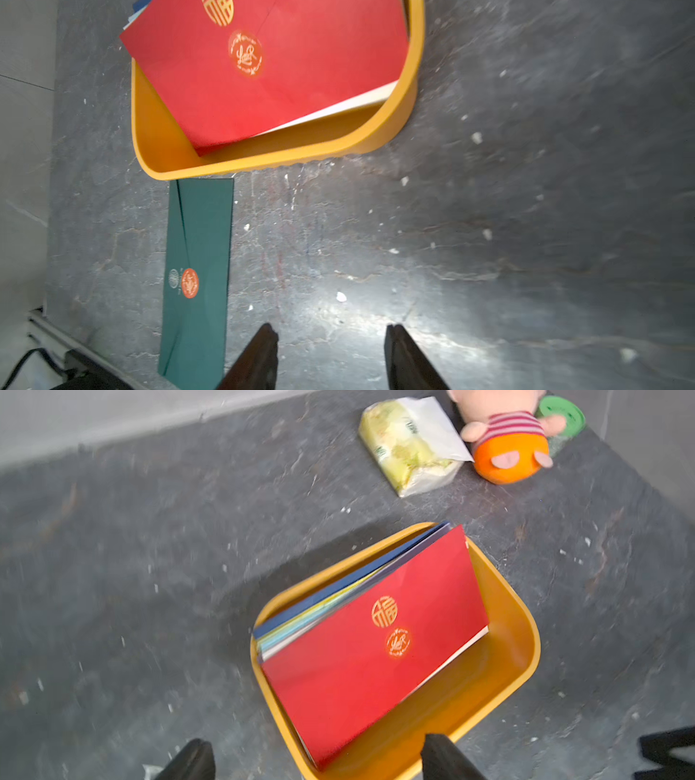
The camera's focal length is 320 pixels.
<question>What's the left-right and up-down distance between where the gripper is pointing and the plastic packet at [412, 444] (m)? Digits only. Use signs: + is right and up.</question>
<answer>0.122, 0.050</answer>
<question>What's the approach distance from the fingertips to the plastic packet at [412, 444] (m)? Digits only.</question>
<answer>0.373</answer>
